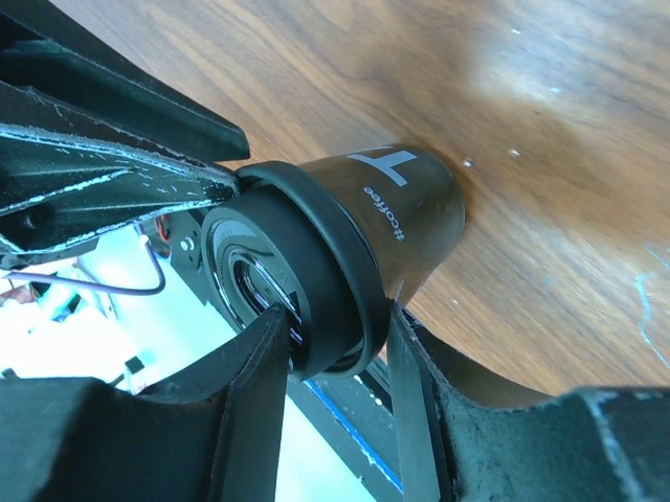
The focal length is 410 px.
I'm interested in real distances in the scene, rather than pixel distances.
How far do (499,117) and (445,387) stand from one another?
138mm

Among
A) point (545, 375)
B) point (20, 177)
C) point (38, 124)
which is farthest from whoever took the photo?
point (545, 375)

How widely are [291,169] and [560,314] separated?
0.143 meters

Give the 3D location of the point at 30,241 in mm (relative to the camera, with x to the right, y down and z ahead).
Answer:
(-111, -6, 144)

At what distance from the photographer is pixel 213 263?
0.553 ft

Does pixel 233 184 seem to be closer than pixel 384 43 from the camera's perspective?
Yes

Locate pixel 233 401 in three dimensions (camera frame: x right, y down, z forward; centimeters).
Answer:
(-1.8, 2.3, 6.7)

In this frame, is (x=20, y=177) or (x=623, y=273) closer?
(x=20, y=177)

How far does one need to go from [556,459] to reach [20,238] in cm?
17.0

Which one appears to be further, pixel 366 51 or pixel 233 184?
pixel 366 51

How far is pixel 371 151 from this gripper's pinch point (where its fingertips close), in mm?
70

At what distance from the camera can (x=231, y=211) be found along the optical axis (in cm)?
13.4

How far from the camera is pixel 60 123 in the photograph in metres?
0.112

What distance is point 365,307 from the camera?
12.5 centimetres

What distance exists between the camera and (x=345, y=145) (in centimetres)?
23.4

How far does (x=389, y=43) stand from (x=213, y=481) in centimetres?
19.1

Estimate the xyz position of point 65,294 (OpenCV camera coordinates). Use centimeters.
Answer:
(-72.6, 9.6, 106.4)

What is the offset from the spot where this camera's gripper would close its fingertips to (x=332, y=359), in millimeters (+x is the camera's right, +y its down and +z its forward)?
(-2, 16, -14)

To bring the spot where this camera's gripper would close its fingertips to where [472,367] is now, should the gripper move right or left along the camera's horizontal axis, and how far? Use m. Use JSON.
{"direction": "right", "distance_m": 0.028}

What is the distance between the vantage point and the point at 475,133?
0.597 feet

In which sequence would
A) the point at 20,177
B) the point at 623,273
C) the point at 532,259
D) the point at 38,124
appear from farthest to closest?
the point at 532,259
the point at 623,273
the point at 20,177
the point at 38,124

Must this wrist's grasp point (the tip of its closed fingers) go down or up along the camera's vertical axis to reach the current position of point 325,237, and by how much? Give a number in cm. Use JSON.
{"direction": "up", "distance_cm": 2.4}

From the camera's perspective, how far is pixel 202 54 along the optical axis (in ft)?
0.936

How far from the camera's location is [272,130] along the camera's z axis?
0.887ft

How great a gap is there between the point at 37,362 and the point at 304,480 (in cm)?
107.5

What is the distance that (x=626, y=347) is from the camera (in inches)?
6.99

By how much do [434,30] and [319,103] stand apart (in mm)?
80
